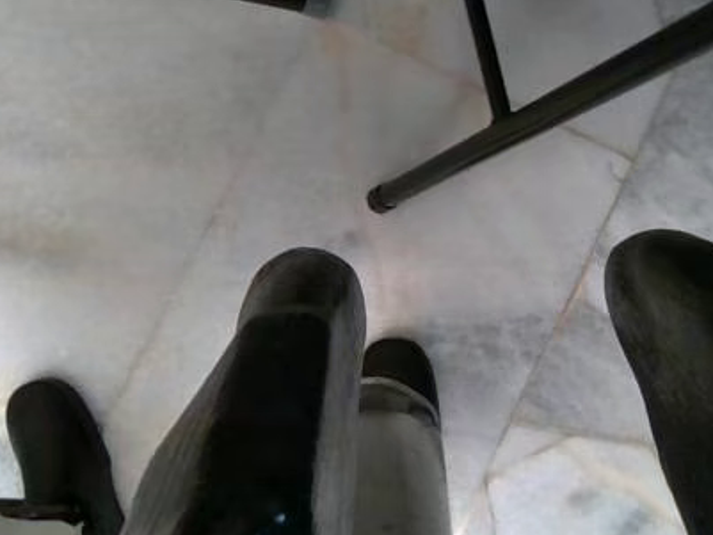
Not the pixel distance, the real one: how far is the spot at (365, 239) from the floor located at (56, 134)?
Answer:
~29 centimetres
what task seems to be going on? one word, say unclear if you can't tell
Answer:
Unclear
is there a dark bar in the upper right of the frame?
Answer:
Yes, there is.
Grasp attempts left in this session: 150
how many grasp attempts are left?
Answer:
There are 150 grasp attempts left.
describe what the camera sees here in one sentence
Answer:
Several dark, rounded finger-like parts reach in from the bottom and right edges over a pale marbled floor, with a dark metal bar structure at the upper right.
